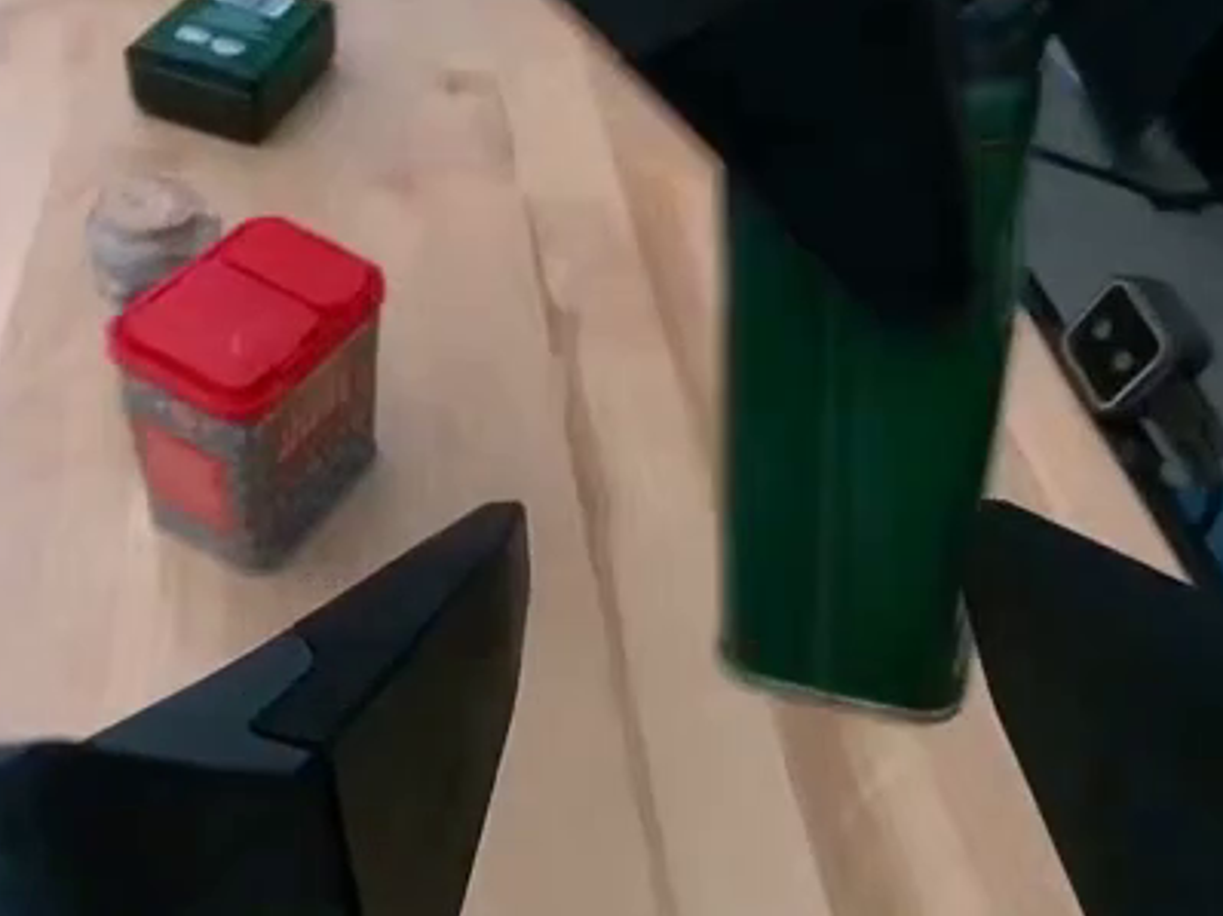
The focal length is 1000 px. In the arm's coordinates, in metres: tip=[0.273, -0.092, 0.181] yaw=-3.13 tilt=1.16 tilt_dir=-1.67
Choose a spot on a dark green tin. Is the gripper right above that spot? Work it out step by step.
Dark green tin: pixel (862, 393)
Going straight down, the gripper lands: below the image
Gap right in the image ≈ 0.009 m
Gap up in the image ≈ 0.011 m
Image right, in the arm's axes = (cos(yaw), sin(yaw)) = (cos(-3.13), sin(-3.13)) = (-1.000, -0.012)
Image up, in the arm's axes = (-sin(yaw), cos(yaw)) = (0.012, -1.000)
Move = gap right × image right + gap up × image up = 0.009 × (-1.000, -0.012) + 0.011 × (0.012, -1.000) = (-0.009, -0.011) m
Target = tip + move = (0.273, -0.092) + (-0.009, -0.011) = (0.264, -0.103) m
Length of the move = √((-0.009)² + (-0.011)²) = 0.014 m
Lined up (within 0.02 m)? 0.014 < 0.02, so yes
